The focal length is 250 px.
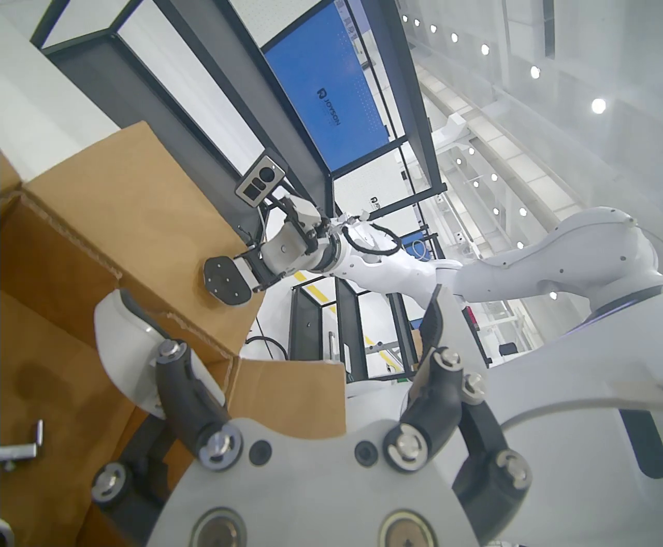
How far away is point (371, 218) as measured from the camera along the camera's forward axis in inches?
30.12

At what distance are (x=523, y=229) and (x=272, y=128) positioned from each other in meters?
5.651

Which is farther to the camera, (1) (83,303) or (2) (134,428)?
(2) (134,428)

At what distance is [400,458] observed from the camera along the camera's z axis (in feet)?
0.169

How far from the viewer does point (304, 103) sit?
2.505 meters

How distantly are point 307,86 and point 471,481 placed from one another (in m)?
3.037

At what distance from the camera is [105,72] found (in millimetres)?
636

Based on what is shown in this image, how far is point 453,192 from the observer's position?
5.255 metres

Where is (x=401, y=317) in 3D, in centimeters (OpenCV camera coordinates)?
(51.0, 23.6, 149.4)

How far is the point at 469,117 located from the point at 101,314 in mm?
6418

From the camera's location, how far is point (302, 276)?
2.104 meters

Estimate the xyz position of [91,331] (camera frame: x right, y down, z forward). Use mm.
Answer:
(-241, 57, 252)

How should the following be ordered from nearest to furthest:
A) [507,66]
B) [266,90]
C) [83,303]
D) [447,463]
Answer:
[83,303]
[447,463]
[266,90]
[507,66]

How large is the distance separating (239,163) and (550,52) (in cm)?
492.5

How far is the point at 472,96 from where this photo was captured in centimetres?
468.2

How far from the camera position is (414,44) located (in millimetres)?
4611

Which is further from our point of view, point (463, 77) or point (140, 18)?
point (463, 77)

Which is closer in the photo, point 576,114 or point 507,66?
point 576,114

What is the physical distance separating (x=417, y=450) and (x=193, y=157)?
1048mm

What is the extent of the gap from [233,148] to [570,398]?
221.2 centimetres

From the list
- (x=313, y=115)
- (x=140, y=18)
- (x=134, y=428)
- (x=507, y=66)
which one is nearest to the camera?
(x=134, y=428)

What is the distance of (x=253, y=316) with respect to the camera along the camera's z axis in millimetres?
309

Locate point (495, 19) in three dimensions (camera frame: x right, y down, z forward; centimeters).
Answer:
(289.8, -418.7, 354.4)
